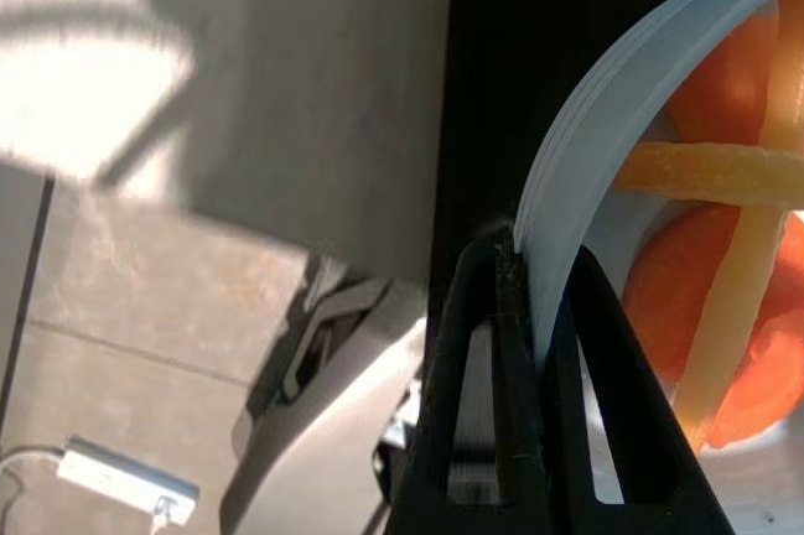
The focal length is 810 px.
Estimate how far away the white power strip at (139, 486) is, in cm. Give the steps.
True span ≈ 20.9 cm
Endpoints: (64, 455), (193, 508)
Apparent span = √((193 - 64)² + (508 - 455)²) = 139 px
Distance = focal length · true span / apparent span = 810 · 20.9 / 139 = 121.8 cm
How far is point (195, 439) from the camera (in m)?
1.220
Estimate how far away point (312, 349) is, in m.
1.059
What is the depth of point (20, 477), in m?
1.229
